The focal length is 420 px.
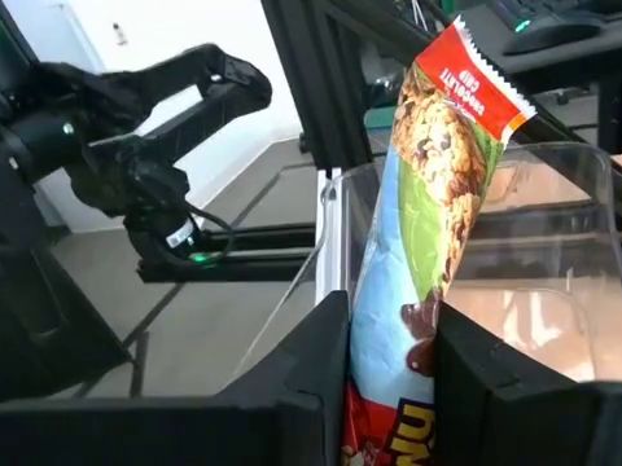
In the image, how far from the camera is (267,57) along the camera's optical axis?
121.72 inches

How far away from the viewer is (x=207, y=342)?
1746mm

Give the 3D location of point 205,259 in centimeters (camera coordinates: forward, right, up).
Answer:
(46.2, -11.3, -2.9)

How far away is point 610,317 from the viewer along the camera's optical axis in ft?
0.830

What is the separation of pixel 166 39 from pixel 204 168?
859mm

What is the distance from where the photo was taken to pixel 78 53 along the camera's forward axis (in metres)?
2.364

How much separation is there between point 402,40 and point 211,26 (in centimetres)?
293.2

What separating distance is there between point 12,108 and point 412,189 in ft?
1.196

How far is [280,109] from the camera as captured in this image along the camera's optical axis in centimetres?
353.0

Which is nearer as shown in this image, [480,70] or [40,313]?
[480,70]

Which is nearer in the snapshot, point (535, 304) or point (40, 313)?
point (535, 304)

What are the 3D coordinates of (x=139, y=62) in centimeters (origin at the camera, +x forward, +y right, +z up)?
(258.9, -103.2, 102.8)

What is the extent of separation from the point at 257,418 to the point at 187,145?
1.632ft

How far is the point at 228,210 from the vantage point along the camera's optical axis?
287.5 centimetres

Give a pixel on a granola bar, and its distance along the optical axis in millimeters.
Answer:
(426, 194), 83 millimeters

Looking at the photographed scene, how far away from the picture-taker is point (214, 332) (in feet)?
5.874

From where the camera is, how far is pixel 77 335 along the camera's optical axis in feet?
5.370

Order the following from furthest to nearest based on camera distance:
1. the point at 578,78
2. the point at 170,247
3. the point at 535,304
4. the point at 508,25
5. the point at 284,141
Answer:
the point at 284,141 > the point at 508,25 > the point at 578,78 > the point at 170,247 > the point at 535,304
